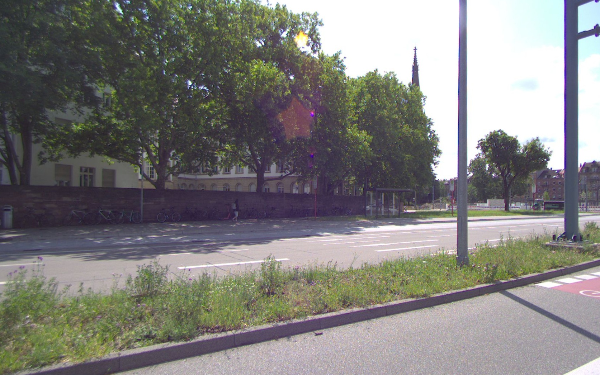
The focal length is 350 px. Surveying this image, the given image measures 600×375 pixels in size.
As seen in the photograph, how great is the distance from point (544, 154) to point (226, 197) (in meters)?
42.5

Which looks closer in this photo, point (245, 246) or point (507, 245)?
point (507, 245)

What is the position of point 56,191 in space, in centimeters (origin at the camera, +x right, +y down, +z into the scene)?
(-1393, 24, 2070)

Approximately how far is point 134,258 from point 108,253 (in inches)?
79.4

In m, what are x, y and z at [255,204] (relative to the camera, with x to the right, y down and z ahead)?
(-3.80, 1.40, 30.64)

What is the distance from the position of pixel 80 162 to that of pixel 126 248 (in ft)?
72.2

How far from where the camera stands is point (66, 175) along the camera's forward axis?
29.2 meters

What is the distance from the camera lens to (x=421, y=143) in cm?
4647

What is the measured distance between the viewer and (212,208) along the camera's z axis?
27.3 m

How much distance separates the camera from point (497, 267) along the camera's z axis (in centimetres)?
621

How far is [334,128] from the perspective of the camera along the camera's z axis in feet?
97.8

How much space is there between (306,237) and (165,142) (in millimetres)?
14598

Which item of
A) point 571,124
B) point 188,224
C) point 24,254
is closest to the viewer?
point 571,124

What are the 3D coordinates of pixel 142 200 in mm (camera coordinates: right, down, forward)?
(-10451, 855, 23839)

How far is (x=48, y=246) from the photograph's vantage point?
13559 millimetres

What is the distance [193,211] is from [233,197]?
13.3ft

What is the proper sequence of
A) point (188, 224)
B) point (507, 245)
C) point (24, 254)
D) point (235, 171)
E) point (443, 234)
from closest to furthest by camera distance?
point (507, 245)
point (24, 254)
point (443, 234)
point (188, 224)
point (235, 171)

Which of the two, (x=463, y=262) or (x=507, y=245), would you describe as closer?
(x=463, y=262)

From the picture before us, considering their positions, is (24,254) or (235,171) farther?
(235,171)

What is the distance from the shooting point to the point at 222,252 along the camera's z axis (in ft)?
36.4

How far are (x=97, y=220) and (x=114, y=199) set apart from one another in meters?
1.67

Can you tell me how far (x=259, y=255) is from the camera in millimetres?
10205

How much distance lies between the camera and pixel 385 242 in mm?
13023
